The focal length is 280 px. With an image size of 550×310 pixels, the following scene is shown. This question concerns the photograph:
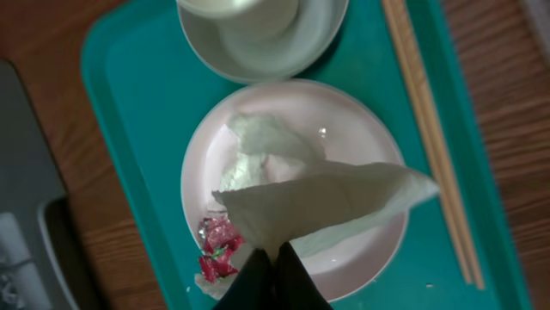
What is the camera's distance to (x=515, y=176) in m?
0.205

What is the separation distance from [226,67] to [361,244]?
0.178 m

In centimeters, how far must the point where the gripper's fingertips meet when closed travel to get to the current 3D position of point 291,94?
14.6

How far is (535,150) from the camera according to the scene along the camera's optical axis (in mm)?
201

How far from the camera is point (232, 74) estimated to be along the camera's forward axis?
20.5cm

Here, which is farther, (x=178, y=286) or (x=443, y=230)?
(x=178, y=286)

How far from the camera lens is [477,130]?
197 millimetres

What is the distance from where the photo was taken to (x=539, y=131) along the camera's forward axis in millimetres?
199

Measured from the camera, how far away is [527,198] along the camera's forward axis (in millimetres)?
205

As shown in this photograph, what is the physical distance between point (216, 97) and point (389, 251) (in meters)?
0.193

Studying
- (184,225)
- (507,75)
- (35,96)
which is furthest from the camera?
(35,96)

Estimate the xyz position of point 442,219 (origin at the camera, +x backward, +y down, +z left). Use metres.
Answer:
(-0.218, 0.051, -0.134)

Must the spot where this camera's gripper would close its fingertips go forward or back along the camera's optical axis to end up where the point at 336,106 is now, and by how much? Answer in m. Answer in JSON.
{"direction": "forward", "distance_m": 0.118}

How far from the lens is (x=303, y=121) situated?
227mm

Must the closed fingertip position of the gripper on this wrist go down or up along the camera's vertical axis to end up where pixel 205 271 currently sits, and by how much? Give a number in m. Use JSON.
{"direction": "down", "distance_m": 0.060}

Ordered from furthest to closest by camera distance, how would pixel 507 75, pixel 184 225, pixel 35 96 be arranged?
1. pixel 35 96
2. pixel 184 225
3. pixel 507 75

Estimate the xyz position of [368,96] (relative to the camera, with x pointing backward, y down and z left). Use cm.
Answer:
(-22.0, -4.5, -7.6)

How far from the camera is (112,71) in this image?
0.277 meters

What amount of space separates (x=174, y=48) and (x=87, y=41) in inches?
3.41

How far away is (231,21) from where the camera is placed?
158 millimetres

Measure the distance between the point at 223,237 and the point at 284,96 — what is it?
0.125 m

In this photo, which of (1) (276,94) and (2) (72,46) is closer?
(1) (276,94)

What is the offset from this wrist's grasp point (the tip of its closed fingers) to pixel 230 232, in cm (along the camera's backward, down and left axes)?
(-13.9, 3.1, 3.5)

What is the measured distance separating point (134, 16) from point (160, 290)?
0.276 metres

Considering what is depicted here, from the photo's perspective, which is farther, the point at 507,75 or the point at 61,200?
the point at 61,200

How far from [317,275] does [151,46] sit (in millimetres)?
260

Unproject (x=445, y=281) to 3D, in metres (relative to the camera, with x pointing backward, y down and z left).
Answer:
(-0.223, 0.103, -0.140)
